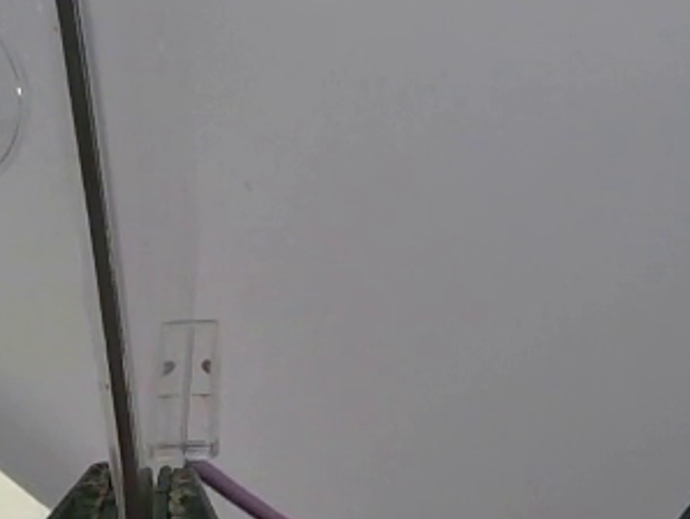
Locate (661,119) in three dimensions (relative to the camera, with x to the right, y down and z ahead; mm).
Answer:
(201, -88, 654)

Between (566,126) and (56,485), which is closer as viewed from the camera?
(566,126)

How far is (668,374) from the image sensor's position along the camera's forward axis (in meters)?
0.744

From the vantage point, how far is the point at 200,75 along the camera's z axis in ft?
2.036

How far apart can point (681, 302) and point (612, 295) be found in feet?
0.166

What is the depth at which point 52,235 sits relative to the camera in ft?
2.144

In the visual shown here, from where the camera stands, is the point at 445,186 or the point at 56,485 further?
the point at 56,485

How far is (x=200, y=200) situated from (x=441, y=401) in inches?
9.95

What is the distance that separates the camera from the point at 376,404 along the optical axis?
2.420 feet

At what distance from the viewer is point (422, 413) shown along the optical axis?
2.441ft

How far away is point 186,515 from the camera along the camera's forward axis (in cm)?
11.2

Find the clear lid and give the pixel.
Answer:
(82,167)

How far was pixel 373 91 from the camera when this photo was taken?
634mm

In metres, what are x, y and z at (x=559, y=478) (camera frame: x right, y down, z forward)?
(0.176, 0.183, 0.780)

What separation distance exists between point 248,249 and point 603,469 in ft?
1.150

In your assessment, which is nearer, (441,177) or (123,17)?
(123,17)

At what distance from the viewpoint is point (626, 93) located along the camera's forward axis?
647mm

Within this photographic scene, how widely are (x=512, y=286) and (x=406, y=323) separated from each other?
80mm
